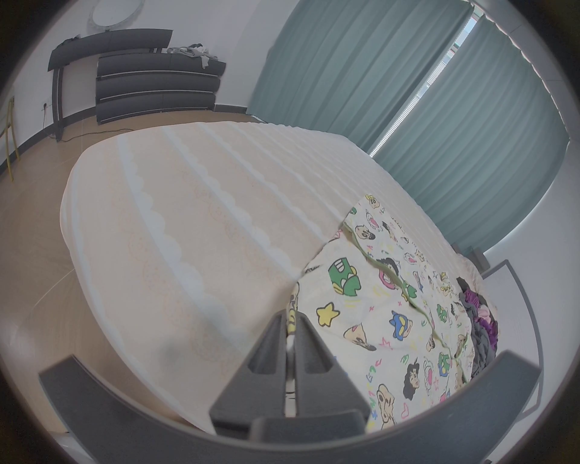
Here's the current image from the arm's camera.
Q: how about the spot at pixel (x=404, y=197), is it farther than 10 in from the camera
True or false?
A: true
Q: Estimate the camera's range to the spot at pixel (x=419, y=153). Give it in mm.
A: 1041
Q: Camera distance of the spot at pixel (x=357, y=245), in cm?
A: 21.7
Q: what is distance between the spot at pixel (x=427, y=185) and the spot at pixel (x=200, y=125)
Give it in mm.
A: 1725
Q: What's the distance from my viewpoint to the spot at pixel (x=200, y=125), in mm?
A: 248
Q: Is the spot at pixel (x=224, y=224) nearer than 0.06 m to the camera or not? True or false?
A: false
